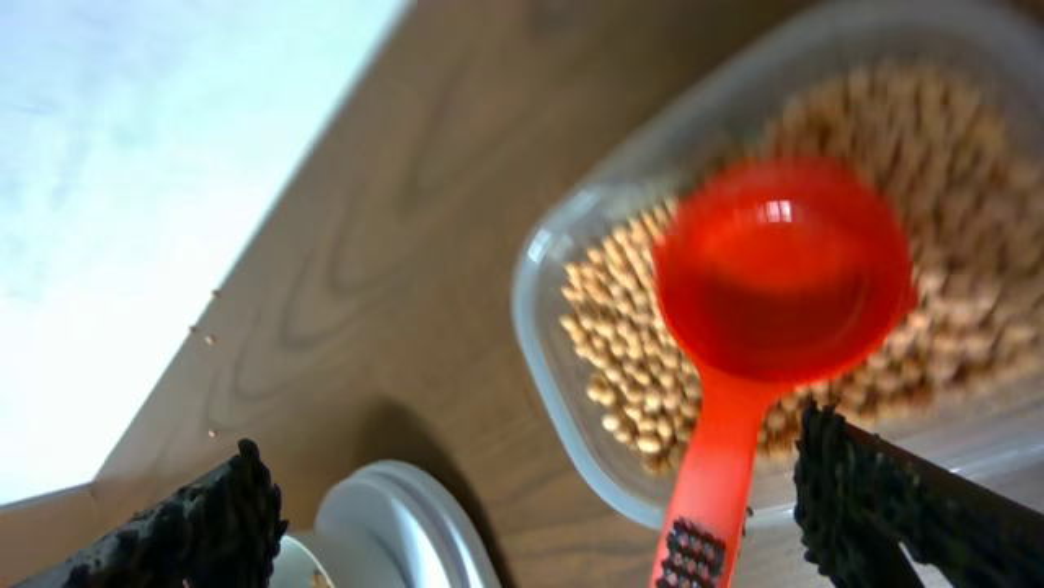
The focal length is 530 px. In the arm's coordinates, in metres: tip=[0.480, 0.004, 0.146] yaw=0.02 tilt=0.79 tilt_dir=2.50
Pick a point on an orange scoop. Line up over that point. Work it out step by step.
Orange scoop: at (785, 288)
Where the gripper would land: (755, 383)
Error right in the picture ≈ 0.025 m
Error up in the picture ≈ 0.038 m
Picture right, in the arm's axes = (cos(yaw), sin(yaw)) = (cos(0.02), sin(0.02)) = (1.000, 0.020)
Picture up, in the arm's axes = (-sin(yaw), cos(yaw)) = (-0.020, 1.000)
Move = error right × picture right + error up × picture up = 0.025 × (1.000, 0.020) + 0.038 × (-0.020, 1.000) = (0.024, 0.038) m
Target = tip + move = (0.480, 0.004) + (0.024, 0.038) = (0.504, 0.042) m
Length of the move = √(0.024² + 0.038²) = 0.045 m
Lined up already (within 0.02 m)? 0.045 ≥ 0.02, so no
